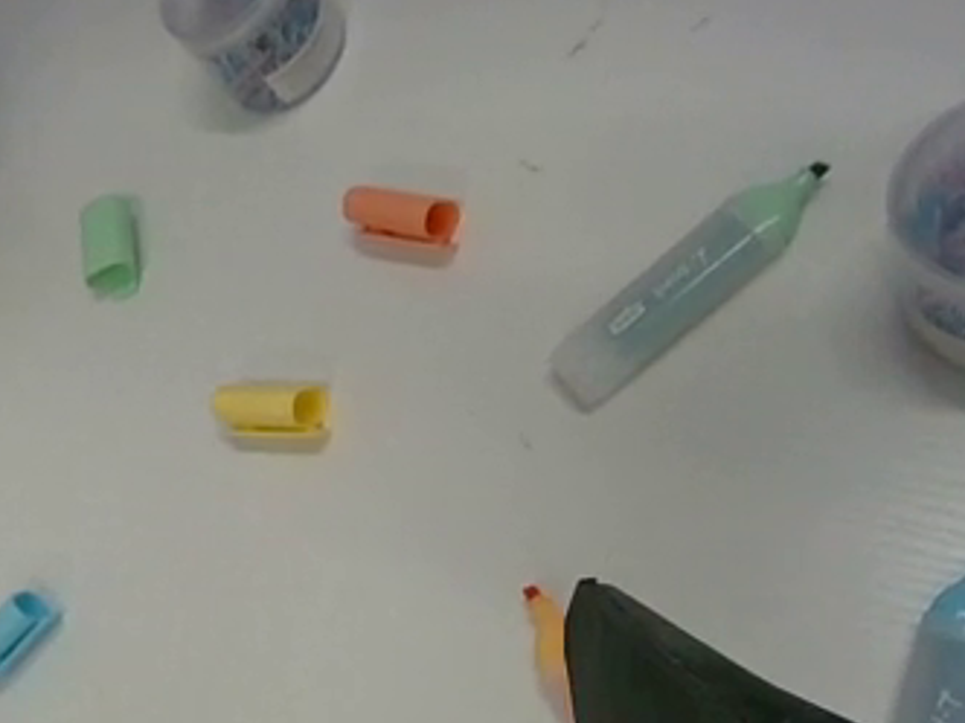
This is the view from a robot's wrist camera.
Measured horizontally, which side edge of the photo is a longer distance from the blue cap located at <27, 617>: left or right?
right
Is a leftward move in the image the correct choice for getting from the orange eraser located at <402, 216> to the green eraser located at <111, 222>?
yes
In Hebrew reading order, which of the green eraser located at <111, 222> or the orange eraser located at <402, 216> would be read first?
the orange eraser
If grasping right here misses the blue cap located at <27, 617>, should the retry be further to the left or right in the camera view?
left
